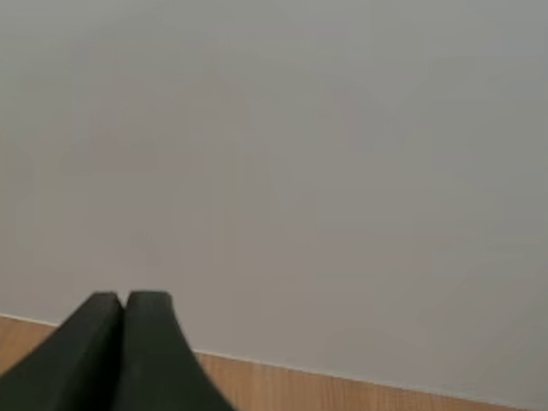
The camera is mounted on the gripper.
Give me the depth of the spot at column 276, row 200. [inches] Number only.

18.0

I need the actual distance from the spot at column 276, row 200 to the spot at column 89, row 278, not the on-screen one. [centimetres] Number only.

14.8

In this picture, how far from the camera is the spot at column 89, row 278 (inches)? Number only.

19.4

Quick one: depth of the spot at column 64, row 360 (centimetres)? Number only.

8.6

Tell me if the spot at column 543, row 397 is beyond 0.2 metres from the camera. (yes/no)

Yes.

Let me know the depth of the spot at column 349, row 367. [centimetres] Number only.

52.3

